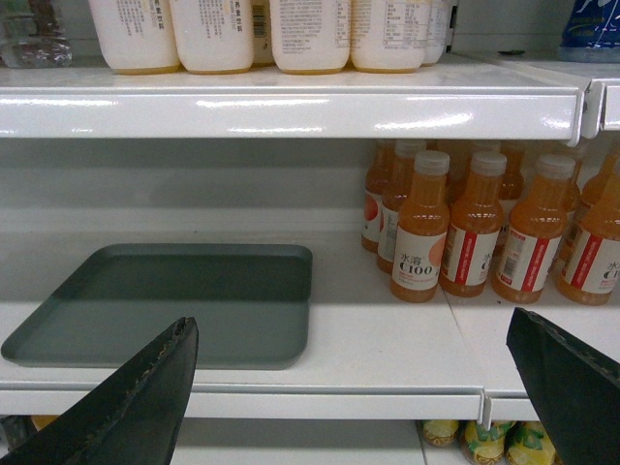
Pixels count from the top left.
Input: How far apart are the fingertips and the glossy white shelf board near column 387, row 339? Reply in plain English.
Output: The distance from the fingertips to the glossy white shelf board near column 387, row 339 is 0.379 metres.
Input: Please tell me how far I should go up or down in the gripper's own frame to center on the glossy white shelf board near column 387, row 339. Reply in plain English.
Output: In the tool frame, the vertical correction needed to align with the glossy white shelf board near column 387, row 339 is 0.262 metres down.
